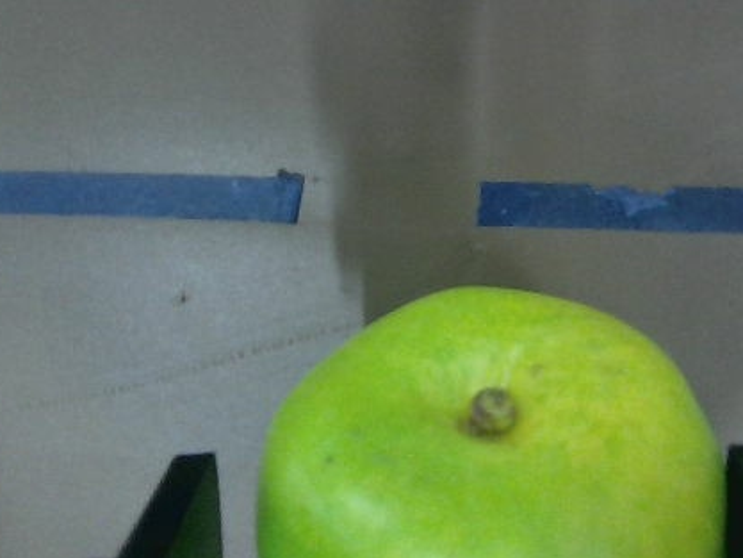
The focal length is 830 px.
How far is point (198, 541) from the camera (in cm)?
13.2
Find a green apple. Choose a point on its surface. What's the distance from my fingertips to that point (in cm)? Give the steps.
Where the fingertips would meet: pixel (465, 467), depth: about 16.0 cm
Green apple: pixel (498, 444), depth: about 12.9 cm
Ahead = object depth - fingertip depth = 12.9 - 16.0 = -3.1 cm
Right of the fingertips: about 0.3 cm
Down from the fingertips: about -1.5 cm
Distance = sqrt(ahead^2 + right^2 + down^2) = sqrt((-3.1)^2 + 0.3^2 + (-1.5)^2) = 3.5 cm
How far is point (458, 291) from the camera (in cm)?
16.4
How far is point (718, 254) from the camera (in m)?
0.168
